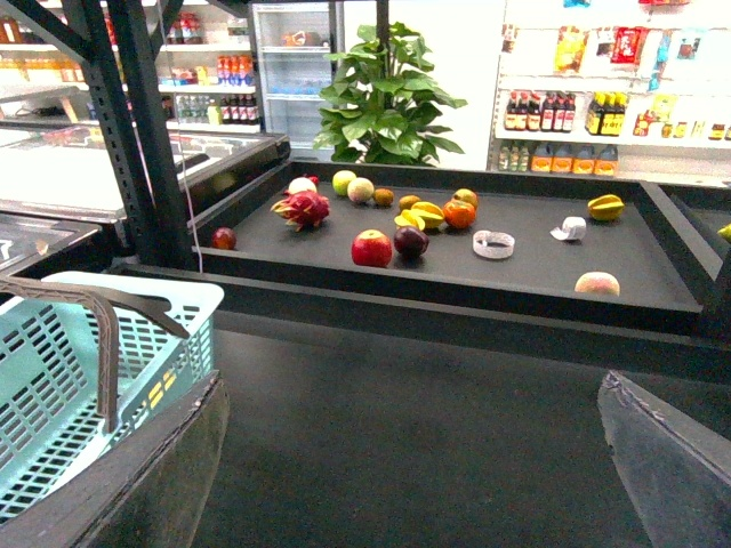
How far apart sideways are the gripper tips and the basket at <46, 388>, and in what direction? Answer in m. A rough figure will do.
left by 0.05 metres
